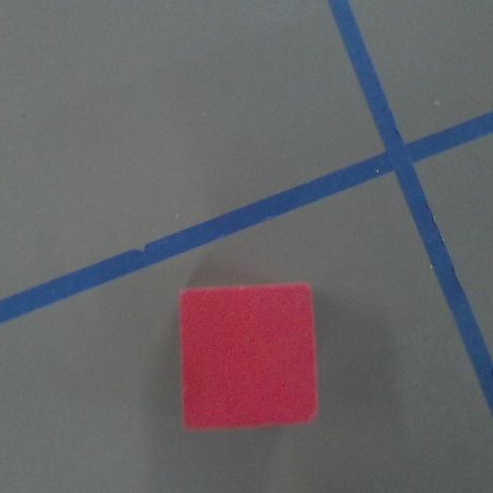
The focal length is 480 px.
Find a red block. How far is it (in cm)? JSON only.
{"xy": [248, 336], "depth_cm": 18.1}
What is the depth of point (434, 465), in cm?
22.6
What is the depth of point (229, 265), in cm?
22.6
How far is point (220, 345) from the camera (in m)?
0.180
